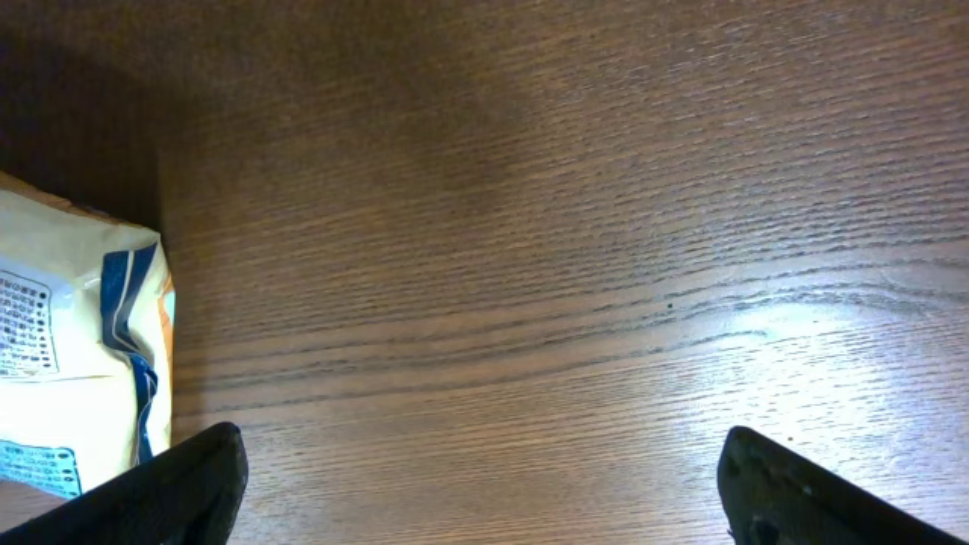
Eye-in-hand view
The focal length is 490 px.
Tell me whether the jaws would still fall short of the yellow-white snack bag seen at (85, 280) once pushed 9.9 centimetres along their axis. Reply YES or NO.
NO.
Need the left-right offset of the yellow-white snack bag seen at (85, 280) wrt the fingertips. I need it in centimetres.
Around 11.3 centimetres left.
